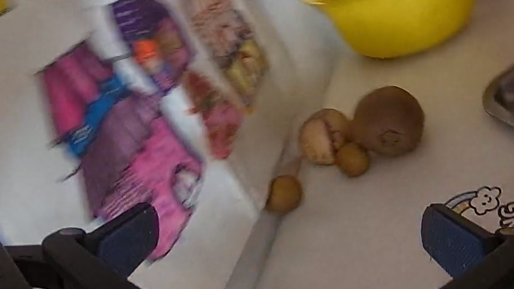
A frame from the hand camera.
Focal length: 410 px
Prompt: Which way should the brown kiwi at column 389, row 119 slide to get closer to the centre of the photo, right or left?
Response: left

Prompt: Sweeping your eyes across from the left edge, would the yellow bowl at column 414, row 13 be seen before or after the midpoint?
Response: after

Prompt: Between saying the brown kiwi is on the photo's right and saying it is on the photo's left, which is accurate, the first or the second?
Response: the first

